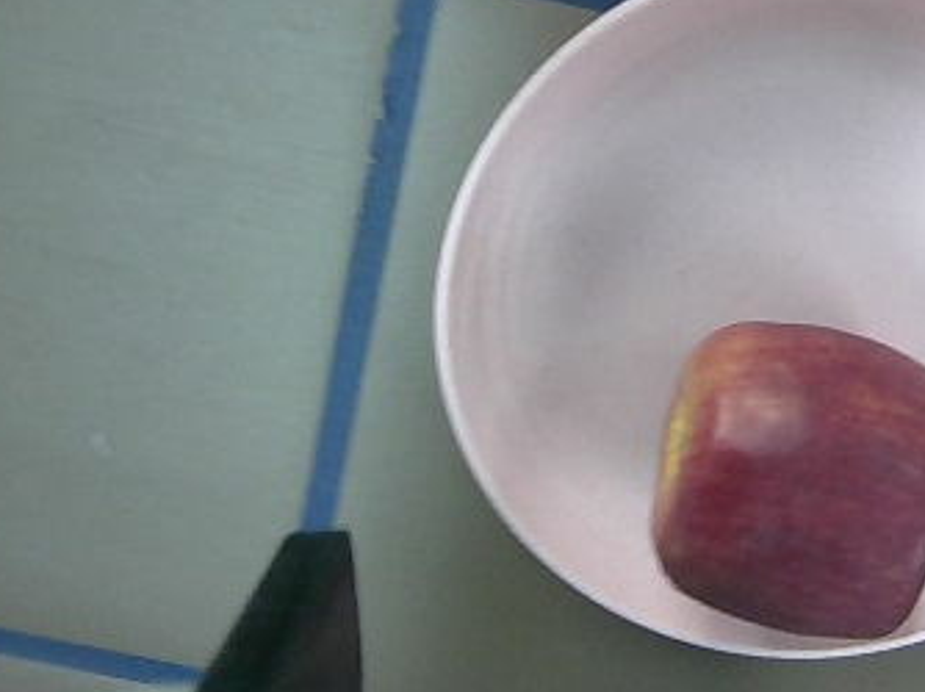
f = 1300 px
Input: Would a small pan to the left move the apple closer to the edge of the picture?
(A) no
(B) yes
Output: B
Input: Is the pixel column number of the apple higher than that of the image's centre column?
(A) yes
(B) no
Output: A
